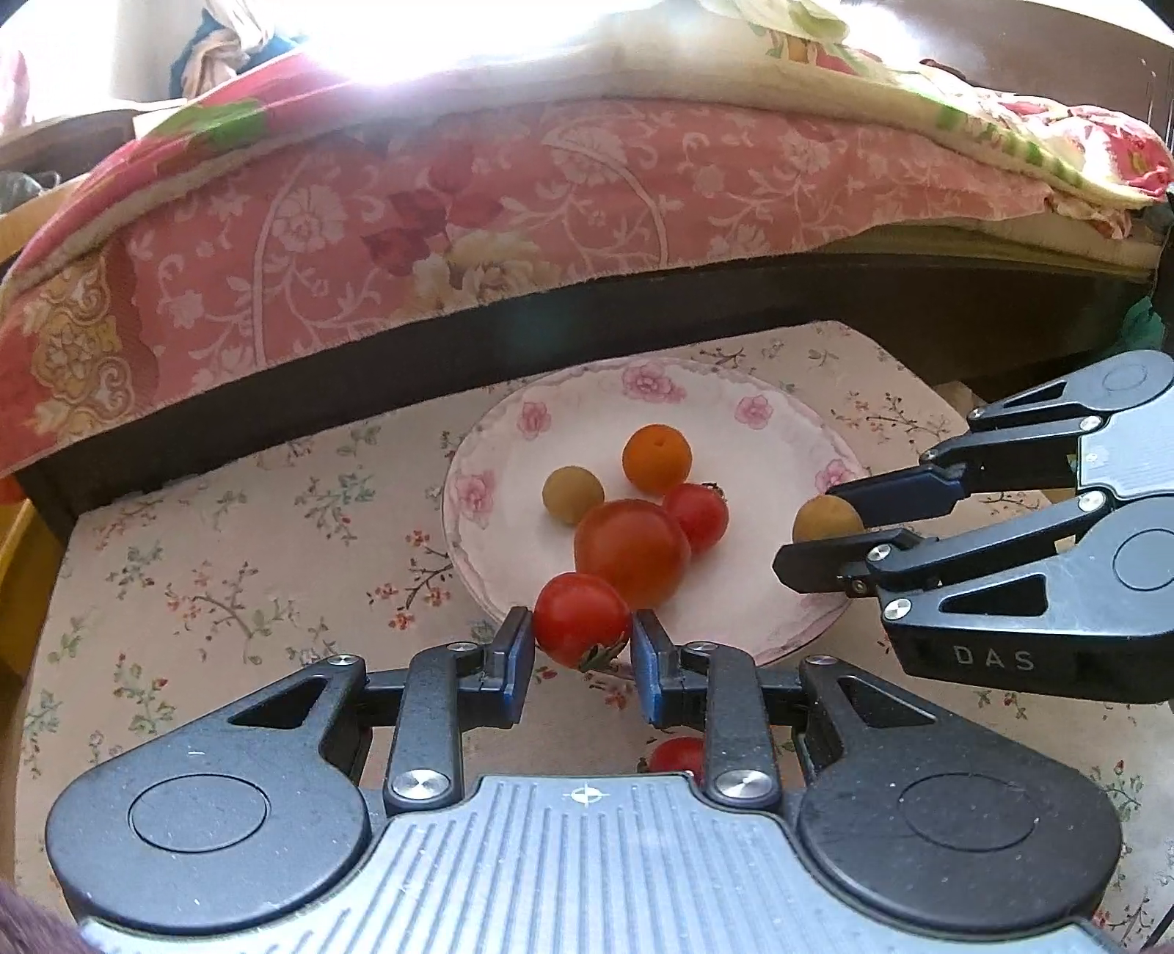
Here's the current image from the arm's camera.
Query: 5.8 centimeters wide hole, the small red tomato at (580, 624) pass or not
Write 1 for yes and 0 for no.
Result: 1
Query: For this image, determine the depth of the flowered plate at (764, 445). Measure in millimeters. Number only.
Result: 267
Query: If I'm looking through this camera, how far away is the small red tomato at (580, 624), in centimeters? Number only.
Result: 14.4
